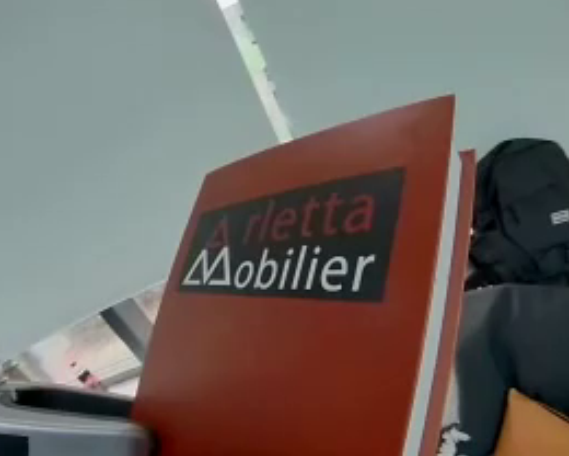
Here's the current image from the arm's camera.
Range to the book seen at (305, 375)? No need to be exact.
113 millimetres.
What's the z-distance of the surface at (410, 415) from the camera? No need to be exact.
89 millimetres.
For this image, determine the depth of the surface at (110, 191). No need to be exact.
957 millimetres.
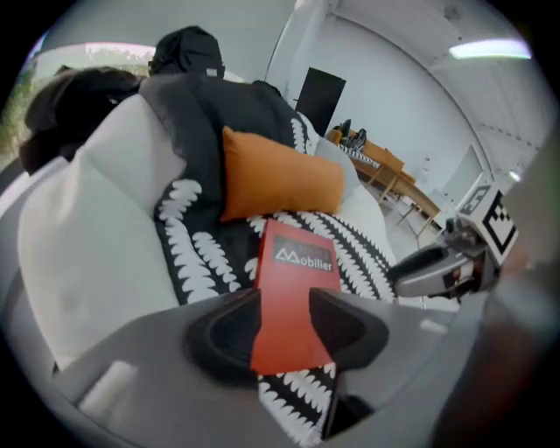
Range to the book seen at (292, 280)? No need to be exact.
177 millimetres.
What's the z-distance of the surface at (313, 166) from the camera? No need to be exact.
312 millimetres.
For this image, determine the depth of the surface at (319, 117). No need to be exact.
1175 millimetres.
